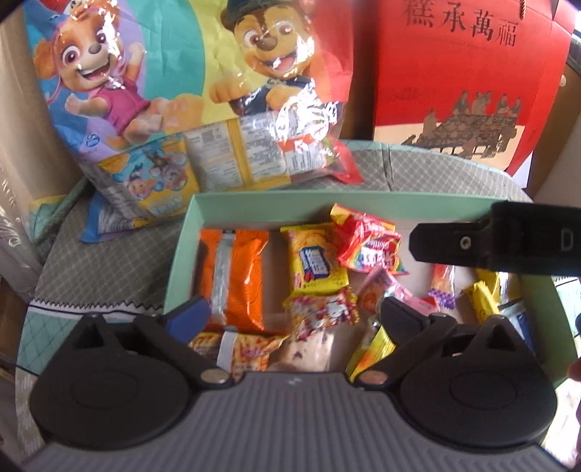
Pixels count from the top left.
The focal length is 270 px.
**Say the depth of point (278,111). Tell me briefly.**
Somewhere near 257 mm.

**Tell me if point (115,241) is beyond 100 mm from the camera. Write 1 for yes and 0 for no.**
1

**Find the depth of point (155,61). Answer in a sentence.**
I'd say 196 mm.

